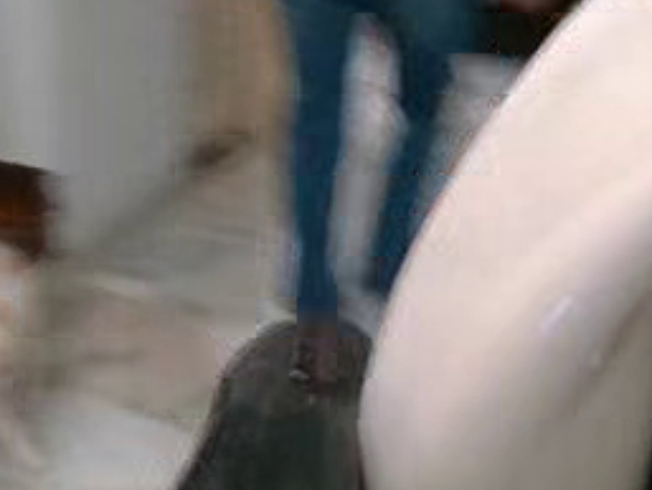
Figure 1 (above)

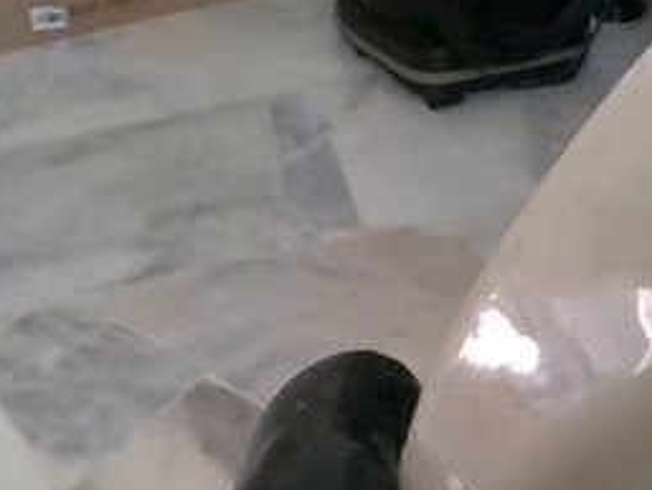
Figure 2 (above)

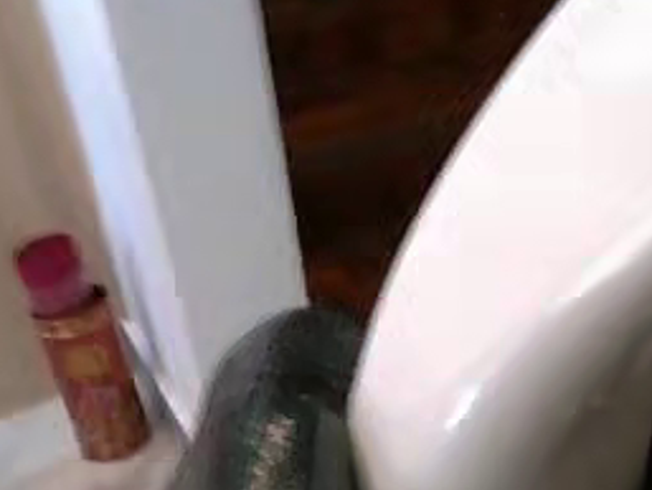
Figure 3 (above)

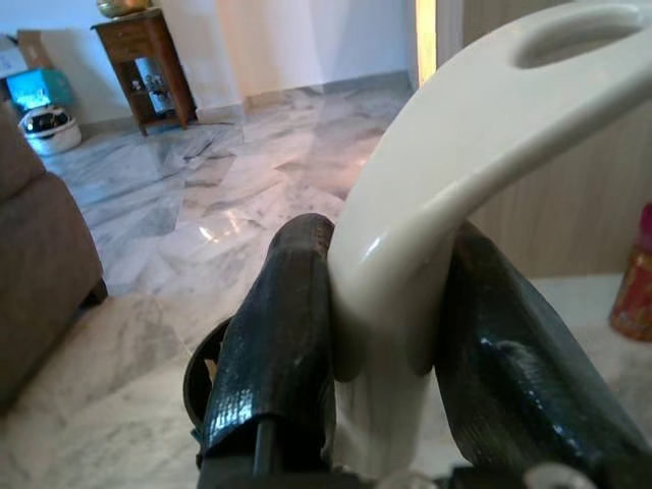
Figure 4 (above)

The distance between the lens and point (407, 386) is 8.1 cm.
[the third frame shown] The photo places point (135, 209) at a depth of 115.3 cm.
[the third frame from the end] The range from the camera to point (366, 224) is 120.9 cm.
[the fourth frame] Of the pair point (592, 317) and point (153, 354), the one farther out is point (153, 354).
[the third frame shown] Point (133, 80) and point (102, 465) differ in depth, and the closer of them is point (133, 80).
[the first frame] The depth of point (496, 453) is 6.0 cm.
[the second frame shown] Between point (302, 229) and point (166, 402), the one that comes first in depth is point (166, 402).
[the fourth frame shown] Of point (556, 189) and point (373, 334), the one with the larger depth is point (556, 189).
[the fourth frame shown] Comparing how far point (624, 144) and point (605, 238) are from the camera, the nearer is point (624, 144).
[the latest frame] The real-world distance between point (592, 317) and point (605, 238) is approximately 19.4 cm.
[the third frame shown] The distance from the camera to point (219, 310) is 110.8 cm.
